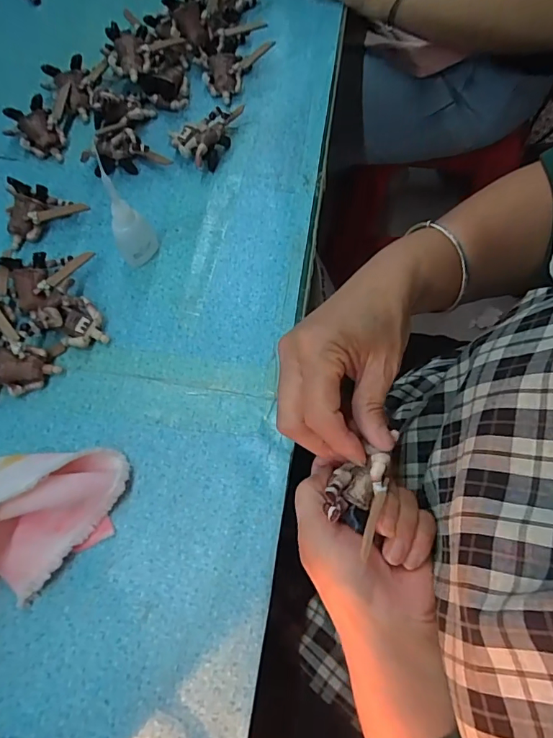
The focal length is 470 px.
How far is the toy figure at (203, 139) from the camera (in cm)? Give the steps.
Endpoints: (241, 105), (201, 168)
Real size ≈ 7.2 cm
Size in the image = √((241 − 201)² + (168 − 105)²) = 75 px
Distance = focal length × real size ÷ size in the image = 470 × 7.2 ÷ 75 = 45.1 cm
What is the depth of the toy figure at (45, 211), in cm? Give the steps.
Endpoints: (6, 208), (90, 208)
Real size ≈ 7.5 cm
Size in the image = 90 − 6 = 84 px
Distance = focal length × real size ÷ size in the image = 470 × 7.5 ÷ 84 = 42.0 cm
